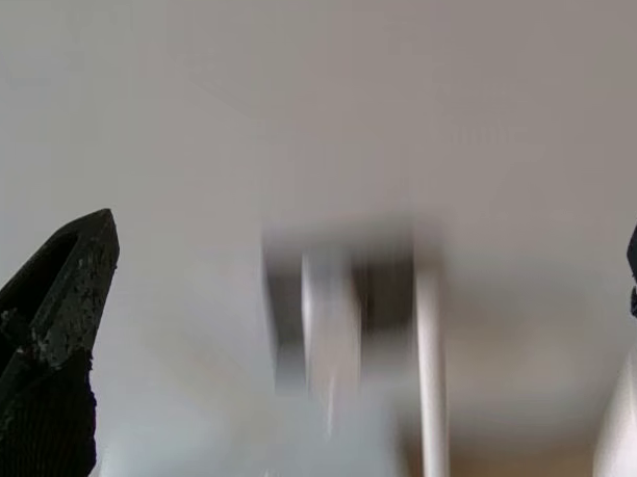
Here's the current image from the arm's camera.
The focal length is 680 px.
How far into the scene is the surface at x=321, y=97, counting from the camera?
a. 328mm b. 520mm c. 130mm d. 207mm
a
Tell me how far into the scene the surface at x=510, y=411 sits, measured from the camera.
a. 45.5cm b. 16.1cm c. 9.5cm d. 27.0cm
a
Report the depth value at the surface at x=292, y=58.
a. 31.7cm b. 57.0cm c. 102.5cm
a
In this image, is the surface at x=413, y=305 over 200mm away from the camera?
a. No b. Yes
b
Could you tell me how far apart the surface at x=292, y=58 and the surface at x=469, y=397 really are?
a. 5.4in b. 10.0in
b
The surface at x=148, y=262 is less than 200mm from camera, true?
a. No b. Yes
a
